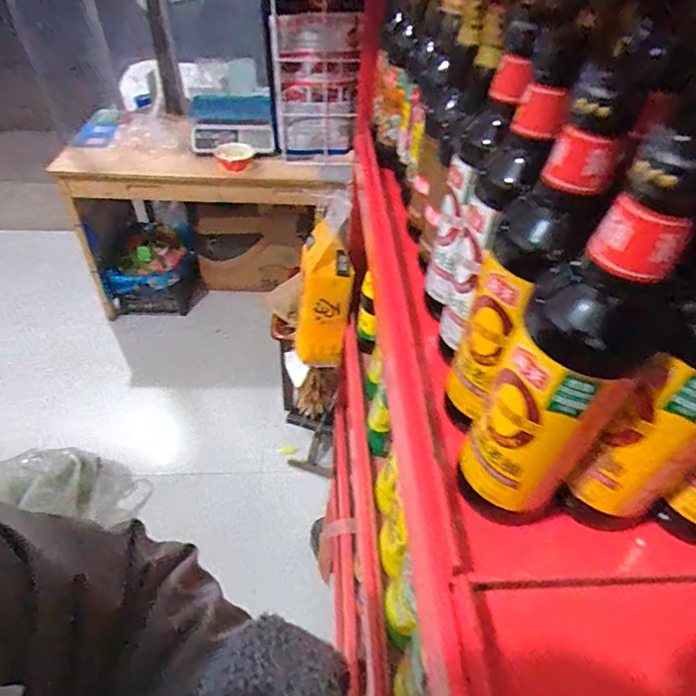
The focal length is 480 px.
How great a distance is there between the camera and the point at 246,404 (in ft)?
6.63

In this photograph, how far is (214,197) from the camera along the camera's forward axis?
184.9 centimetres

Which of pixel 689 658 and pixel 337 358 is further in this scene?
pixel 337 358

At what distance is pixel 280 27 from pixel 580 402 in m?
0.73

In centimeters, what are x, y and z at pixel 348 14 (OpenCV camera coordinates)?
(0.1, -52.0, 75.2)

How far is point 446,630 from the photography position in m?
0.30

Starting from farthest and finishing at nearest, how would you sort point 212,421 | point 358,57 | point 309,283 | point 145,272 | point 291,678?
point 145,272 → point 212,421 → point 309,283 → point 358,57 → point 291,678

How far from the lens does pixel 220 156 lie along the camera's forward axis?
1.85 m

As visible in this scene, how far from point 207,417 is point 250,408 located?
0.19 metres

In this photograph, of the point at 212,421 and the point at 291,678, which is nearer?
the point at 291,678

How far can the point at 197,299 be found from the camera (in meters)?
2.42

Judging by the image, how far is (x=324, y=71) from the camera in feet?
2.52

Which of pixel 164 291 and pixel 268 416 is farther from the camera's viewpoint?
pixel 164 291

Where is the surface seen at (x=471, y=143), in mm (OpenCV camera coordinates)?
(94, -156, 368)

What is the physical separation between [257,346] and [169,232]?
39.66 inches

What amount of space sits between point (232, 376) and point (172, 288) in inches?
21.48

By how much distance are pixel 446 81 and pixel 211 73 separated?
7.755ft

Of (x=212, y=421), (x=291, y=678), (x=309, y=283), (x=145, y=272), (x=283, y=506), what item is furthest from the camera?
(x=145, y=272)

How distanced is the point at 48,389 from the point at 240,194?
1.50m

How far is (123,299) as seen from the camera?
7.642ft

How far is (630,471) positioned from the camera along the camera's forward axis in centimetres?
27.8

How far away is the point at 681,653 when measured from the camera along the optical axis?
10.86 inches

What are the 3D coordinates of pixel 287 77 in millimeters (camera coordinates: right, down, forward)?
(-97, -433, 770)
